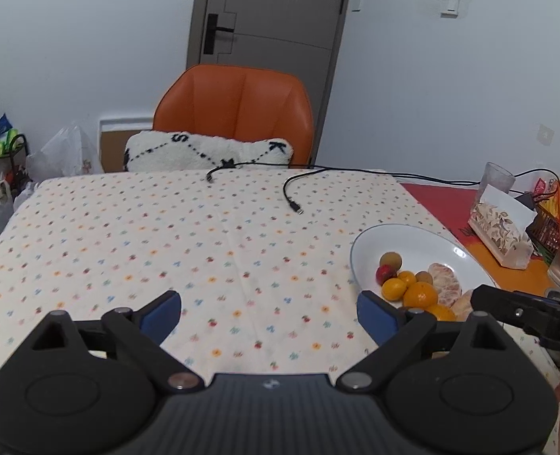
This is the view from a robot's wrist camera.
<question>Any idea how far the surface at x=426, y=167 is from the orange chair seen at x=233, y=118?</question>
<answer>The vector from the surface at x=426, y=167 to the orange chair seen at x=233, y=118 has a length of 79 cm.</answer>
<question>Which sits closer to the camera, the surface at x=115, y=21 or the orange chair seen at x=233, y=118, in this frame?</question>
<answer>Of the surface at x=115, y=21 and the orange chair seen at x=233, y=118, nearest the camera position is the orange chair seen at x=233, y=118.</answer>
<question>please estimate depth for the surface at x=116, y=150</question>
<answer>Looking through the camera, the surface at x=116, y=150 is about 142 cm away.</answer>
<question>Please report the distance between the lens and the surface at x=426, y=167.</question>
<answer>The distance between the lens and the surface at x=426, y=167 is 110 cm.</answer>
